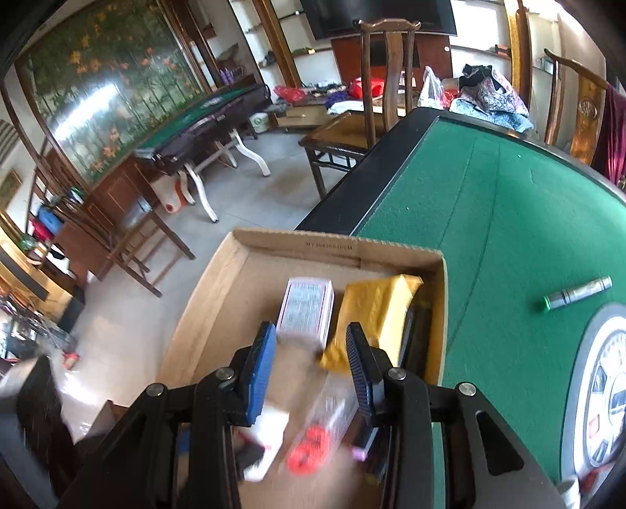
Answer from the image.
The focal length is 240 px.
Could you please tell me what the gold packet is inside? a cardboard box
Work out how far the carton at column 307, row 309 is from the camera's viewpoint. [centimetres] 16.7 centimetres
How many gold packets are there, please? one
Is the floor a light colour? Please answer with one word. Yes
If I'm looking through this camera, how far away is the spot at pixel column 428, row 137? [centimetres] 34.1 centimetres
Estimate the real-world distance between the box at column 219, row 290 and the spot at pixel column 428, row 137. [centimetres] 40.1 centimetres
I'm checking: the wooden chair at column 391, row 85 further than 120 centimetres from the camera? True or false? false
